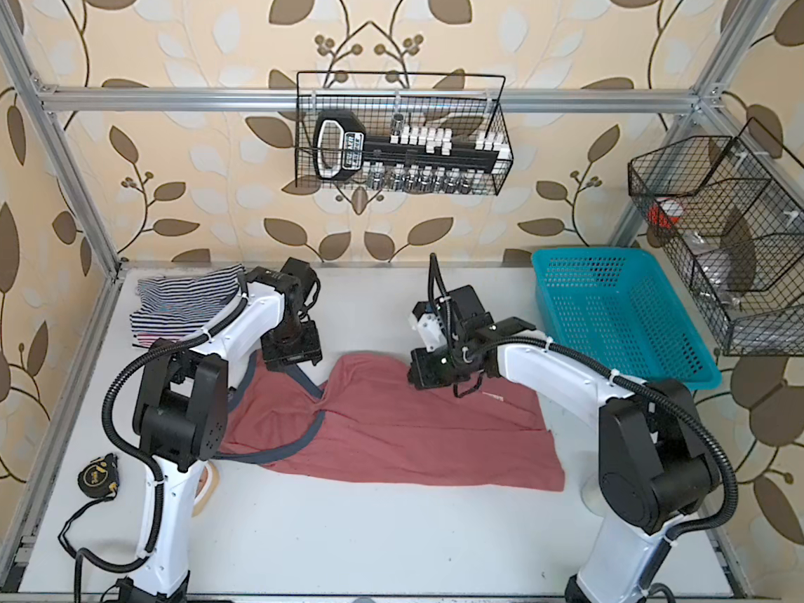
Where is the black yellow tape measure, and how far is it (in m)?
(100, 477), 0.875 m
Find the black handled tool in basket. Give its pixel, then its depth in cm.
(341, 145), 84.7 cm
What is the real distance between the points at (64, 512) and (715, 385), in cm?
114.7
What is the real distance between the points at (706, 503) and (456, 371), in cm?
55.4
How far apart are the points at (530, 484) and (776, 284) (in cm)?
47.6
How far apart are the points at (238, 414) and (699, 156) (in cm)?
98.1
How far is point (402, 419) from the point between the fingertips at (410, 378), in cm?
8.4
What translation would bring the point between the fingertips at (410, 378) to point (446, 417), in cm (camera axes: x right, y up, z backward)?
7.2, -7.6, -2.9
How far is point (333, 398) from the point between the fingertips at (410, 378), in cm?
15.3
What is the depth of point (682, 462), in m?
0.49
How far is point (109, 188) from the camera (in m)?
1.11
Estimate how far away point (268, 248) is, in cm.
122.5
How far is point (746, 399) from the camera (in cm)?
87.2
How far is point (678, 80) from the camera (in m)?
0.92
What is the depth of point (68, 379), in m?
1.09
